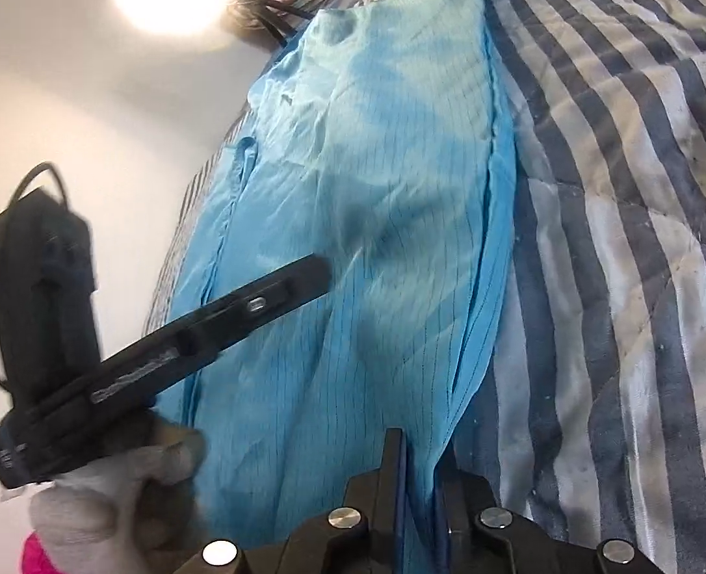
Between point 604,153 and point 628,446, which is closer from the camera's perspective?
point 628,446

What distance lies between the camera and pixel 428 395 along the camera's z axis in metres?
0.125

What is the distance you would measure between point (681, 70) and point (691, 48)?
0.053 ft

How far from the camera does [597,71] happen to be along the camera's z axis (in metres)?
0.139

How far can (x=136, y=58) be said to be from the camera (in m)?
0.901

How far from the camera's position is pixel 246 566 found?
62 millimetres

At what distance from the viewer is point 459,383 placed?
120 millimetres

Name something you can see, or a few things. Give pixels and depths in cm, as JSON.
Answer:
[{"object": "striped quilt", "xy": [698, 208], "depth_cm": 9.0}]

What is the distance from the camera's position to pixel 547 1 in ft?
0.605

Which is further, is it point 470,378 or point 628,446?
point 470,378

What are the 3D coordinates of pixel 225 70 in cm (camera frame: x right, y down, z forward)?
(-42.4, -70.0, 111.9)

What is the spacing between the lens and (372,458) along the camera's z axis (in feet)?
0.455

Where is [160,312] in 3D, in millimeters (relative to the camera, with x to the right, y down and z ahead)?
(-279, 29, 535)

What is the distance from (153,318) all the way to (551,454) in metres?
0.606

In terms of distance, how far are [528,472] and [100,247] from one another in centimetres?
88.8

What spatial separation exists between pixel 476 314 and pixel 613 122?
0.098 metres

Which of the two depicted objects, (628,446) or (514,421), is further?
(514,421)

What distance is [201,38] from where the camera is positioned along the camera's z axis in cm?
108.1
